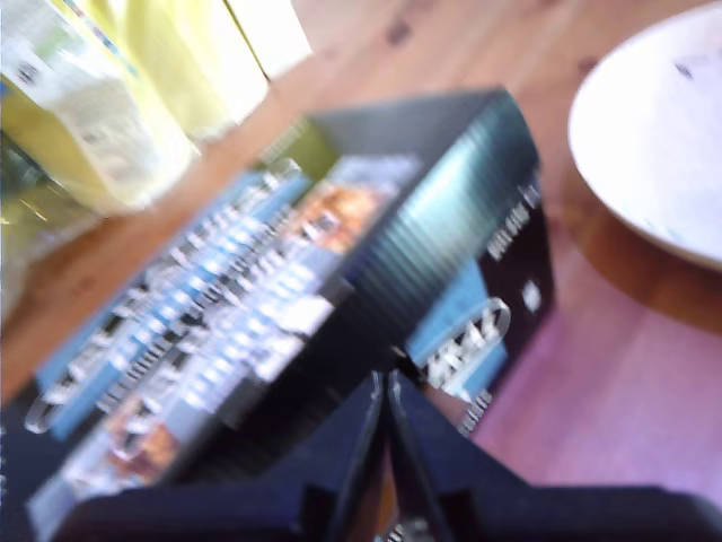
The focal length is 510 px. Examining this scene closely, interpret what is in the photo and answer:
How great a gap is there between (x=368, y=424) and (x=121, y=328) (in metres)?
0.148

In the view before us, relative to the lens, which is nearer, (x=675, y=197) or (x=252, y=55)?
(x=675, y=197)

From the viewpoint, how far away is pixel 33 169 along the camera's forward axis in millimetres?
417

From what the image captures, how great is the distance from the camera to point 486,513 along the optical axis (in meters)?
0.054

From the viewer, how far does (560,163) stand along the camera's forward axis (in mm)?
316

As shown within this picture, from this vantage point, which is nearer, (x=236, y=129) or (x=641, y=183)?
(x=641, y=183)

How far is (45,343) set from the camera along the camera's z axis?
386mm

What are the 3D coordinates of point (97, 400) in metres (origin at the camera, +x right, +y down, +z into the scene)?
(-0.097, 0.044, 0.183)

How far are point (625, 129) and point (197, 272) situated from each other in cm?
24.7

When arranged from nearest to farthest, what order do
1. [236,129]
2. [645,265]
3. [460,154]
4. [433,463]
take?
[433,463], [460,154], [645,265], [236,129]

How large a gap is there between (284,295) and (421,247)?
4.8cm

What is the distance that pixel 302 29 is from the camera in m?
0.564

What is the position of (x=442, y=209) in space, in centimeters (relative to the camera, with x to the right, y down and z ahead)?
(2.5, -2.3, 17.1)

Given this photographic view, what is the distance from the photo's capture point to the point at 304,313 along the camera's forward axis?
15.6 centimetres

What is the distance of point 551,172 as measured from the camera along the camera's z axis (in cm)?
31.4

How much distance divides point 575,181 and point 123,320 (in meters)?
0.253

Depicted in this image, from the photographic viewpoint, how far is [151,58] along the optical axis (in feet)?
1.390

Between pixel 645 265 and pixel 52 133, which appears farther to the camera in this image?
pixel 52 133

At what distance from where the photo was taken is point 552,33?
0.400 metres

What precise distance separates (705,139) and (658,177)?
0.037 meters

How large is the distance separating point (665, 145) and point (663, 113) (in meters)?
0.026

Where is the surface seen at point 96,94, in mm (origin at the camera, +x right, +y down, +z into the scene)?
(-199, -134, 374)

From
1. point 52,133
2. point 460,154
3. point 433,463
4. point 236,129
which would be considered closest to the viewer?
point 433,463
